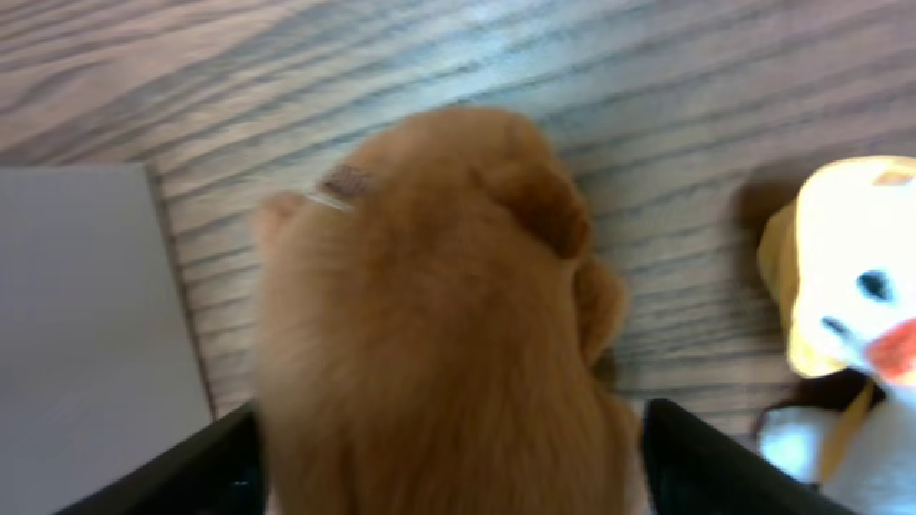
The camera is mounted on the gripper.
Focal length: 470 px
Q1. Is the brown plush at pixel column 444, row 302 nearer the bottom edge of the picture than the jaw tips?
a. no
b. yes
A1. a. no

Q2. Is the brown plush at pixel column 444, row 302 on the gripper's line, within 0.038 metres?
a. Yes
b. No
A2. a. Yes

